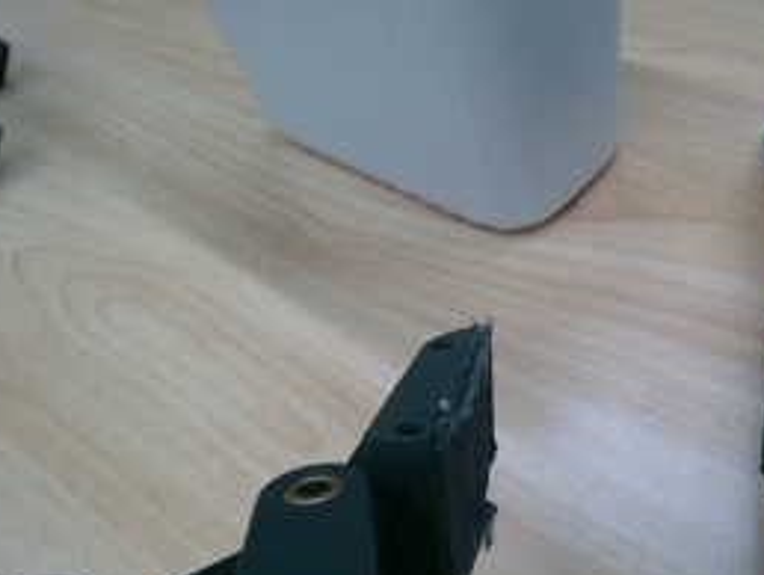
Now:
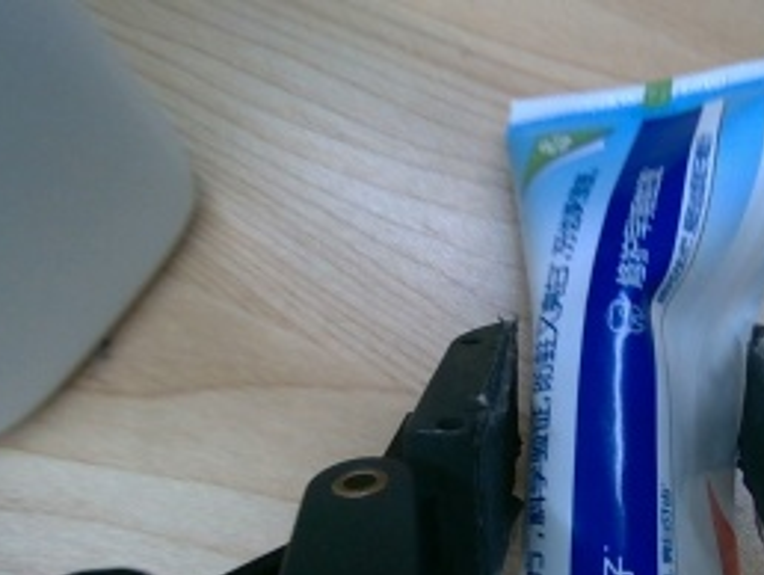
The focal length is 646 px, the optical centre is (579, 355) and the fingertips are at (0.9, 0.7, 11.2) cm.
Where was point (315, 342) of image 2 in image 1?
[676, 202]
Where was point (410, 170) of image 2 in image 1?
[716, 141]
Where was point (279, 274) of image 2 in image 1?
[656, 178]
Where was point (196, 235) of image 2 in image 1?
[613, 163]
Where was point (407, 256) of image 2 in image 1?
[721, 172]
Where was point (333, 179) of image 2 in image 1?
[678, 144]
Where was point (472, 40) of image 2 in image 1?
[742, 92]
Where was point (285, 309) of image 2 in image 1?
[659, 191]
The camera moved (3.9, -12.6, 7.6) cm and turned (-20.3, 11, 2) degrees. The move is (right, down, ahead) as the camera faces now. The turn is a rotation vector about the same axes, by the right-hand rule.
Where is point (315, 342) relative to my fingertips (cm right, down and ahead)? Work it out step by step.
Same point in image 1: (676, 202)
Lens distortion: small
With the camera's turn undone = (676, 202) rotated by (20.3, -11, -2) degrees = (545, -74)
Shift in y = -74 - 342 = -416 px
Pixels from centre = -74 - 355 = -429 px
Depth = (focal length * move down - pixels from centre * move ahead) / shift = (646 * (-12.6) - (-429) * 7.6) / (-416) = (-8139.6 - (-3260.4)) / (-416) = -4879.2 / (-416) = 11.7 cm
Right of the camera = (x - centre x) * depth / focal length = (315 - 579) * 11.7 / 646 = -4.8 cm
Down from the camera = (y - centre y) * depth / focal length = (342 - 355) * 11.7 / 646 = -0.2 cm
Offset = (right, down, depth) - fingertips = (-4.8, -0.2, 11.7) - (0.9, 0.7, 11.2) = (-5.7, -0.9, 0.5) cm
Between the fingers? no
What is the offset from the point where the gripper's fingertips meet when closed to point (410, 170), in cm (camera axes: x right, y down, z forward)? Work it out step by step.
Same point in image 1: (716, 141)
Lens distortion: small
With the camera's turn undone = (716, 141) rotated by (20.3, -11, -2) degrees = (591, -156)
Shift in y = -156 - 170 = -326 px
Pixels from centre = -156 - 355 = -511 px
Depth = (focal length * move down - pixels from centre * move ahead) / shift = (646 * (-12.6) - (-511) * 7.6) / (-326) = (-8139.6 - (-3883.6)) / (-326) = -4256 / (-326) = 13.1 cm
Right of the camera = (x - centre x) * depth / focal length = (410 - 579) * 13.1 / 646 = -3.4 cm
Down from the camera = (y - centre y) * depth / focal length = (170 - 355) * 13.1 / 646 = -3.8 cm
Offset = (right, down, depth) - fingertips = (-3.4, -3.8, 13.1) - (0.9, 0.7, 11.2) = (-4.3, -4.5, 1.9) cm
Between the fingers? no
